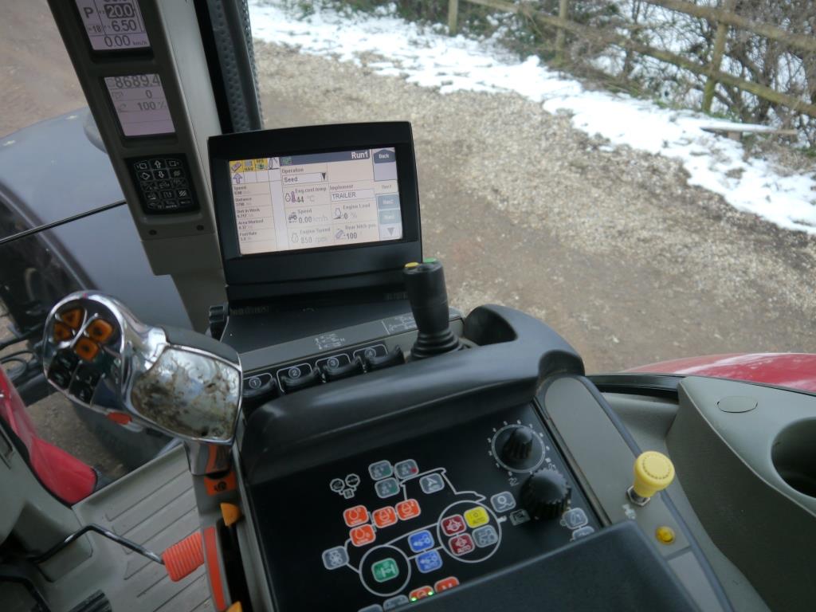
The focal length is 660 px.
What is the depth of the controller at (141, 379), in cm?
48.7
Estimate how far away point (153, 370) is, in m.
0.447
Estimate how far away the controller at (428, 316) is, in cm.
58.8
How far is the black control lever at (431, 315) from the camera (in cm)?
58.8
